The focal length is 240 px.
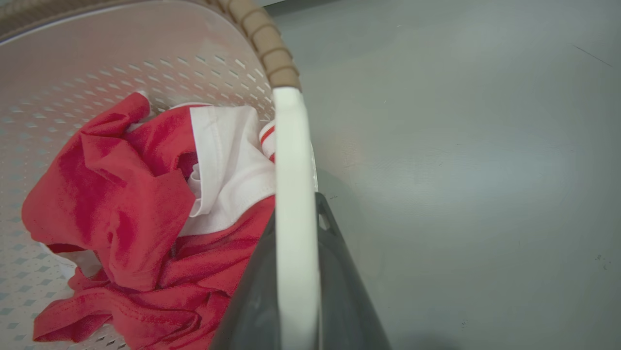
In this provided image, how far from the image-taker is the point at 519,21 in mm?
287

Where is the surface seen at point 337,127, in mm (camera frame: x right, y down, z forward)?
(33, -80, 294)

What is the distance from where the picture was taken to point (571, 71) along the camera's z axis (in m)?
0.270

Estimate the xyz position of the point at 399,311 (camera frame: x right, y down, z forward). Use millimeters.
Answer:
(100, 133, 264)

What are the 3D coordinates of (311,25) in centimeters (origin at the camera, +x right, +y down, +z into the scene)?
(0.1, -23.4, 33.1)

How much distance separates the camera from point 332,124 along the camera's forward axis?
297 mm

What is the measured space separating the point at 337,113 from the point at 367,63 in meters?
0.069

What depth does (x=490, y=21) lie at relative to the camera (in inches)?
11.27

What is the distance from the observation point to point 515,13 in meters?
0.294

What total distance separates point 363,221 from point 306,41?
0.828ft

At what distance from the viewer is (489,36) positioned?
0.281 m

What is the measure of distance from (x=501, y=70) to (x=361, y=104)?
0.171 m

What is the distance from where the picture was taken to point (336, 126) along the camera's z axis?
11.60 inches

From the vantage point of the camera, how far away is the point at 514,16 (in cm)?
29.0

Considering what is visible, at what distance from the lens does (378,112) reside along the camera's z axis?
0.280m
